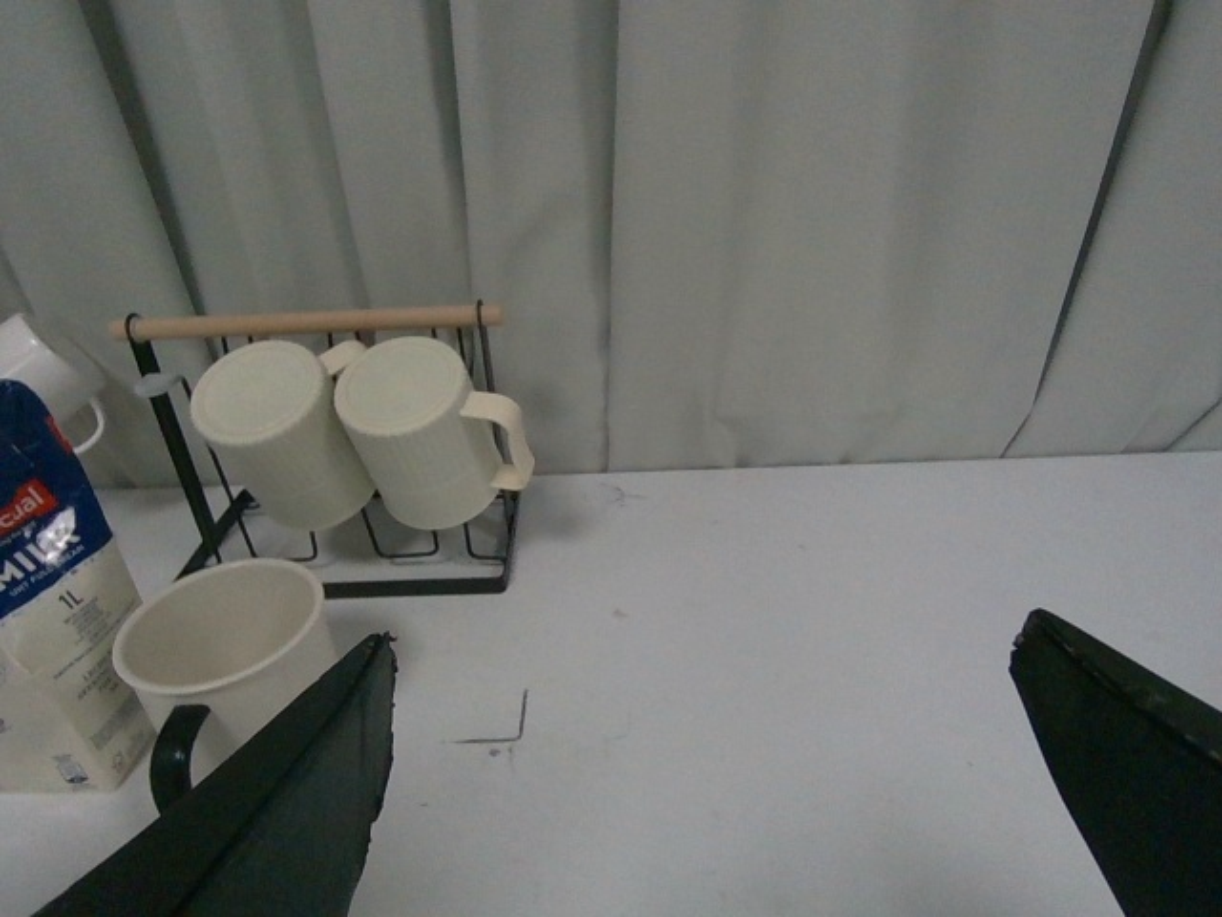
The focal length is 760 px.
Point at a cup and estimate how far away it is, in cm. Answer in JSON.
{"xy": [417, 421], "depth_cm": 40.5}
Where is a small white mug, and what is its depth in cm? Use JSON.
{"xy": [235, 639], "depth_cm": 40.7}
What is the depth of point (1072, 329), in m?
0.55
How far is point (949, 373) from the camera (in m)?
0.57
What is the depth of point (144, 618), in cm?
36.4
